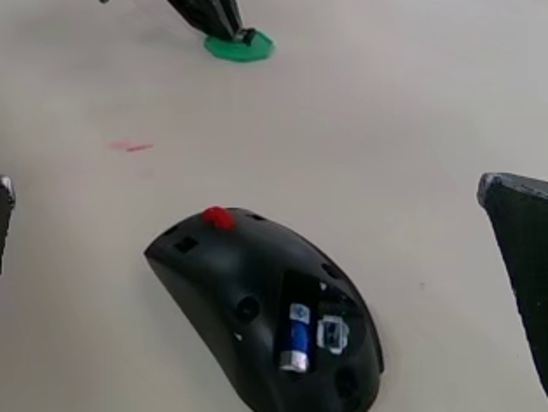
What's the depth of the surface at (x=143, y=16) in this frame?
=> 48.5cm
The surface at (x=519, y=255) — depth?
=> 10.0cm
Find the real distance, not the image one, between the surface at (x=130, y=285) and the surface at (x=545, y=260).
=> 21.6cm
Based on this photo, what's the distance between the surface at (x=519, y=255) and the surface at (x=241, y=18)?
=> 43.2cm
I want the depth gap: how far behind the surface at (x=117, y=156) is the surface at (x=241, y=18)?
=> 14.9cm
Find out if the surface at (x=545, y=260) is farther than 16cm from the camera
Reply YES or NO.
=> NO
in the picture how much farther away the surface at (x=246, y=72) is than the surface at (x=130, y=285)
=> 15.1cm
